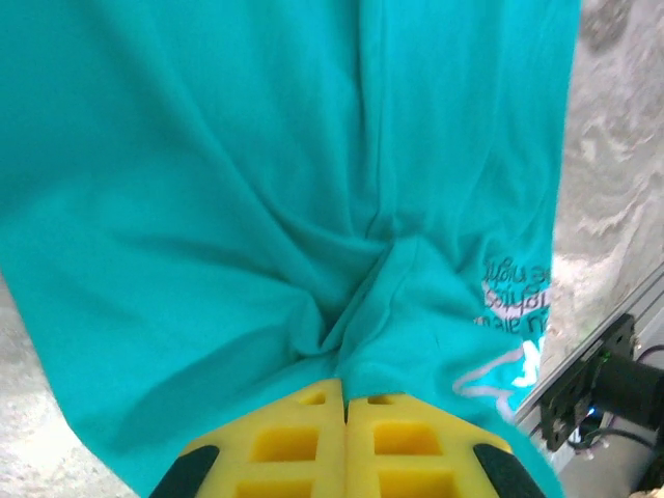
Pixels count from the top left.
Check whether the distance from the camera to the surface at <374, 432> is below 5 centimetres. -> no
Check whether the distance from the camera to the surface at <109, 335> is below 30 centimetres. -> yes
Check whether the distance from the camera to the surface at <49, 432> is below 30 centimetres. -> yes
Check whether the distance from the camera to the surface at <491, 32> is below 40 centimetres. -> yes
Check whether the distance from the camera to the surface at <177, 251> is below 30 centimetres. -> yes
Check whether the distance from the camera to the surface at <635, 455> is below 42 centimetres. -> no
